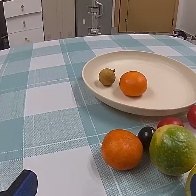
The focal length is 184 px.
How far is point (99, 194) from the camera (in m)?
0.16
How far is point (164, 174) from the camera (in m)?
0.18
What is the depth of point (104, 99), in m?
0.23
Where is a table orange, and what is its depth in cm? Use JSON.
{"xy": [122, 149], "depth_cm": 16.3}
